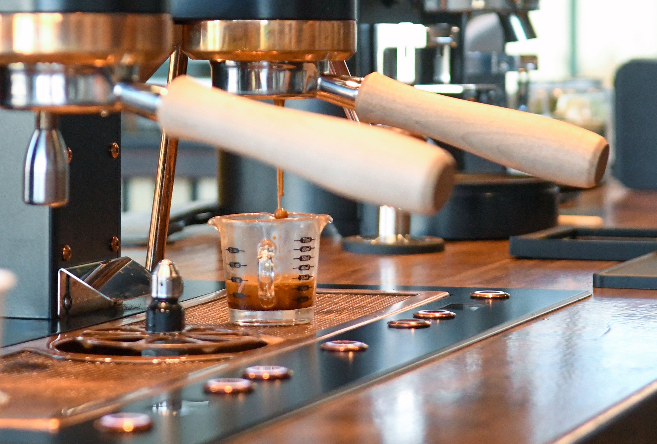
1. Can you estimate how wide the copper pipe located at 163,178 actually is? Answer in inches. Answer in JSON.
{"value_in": 0.4}
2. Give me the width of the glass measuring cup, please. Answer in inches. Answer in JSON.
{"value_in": 2.5}
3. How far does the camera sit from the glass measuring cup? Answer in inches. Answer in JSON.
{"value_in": 38.6}
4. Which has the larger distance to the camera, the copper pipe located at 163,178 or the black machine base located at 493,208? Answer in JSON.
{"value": "black machine base"}
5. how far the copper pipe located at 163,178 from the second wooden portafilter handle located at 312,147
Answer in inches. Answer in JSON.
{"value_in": 13.7}
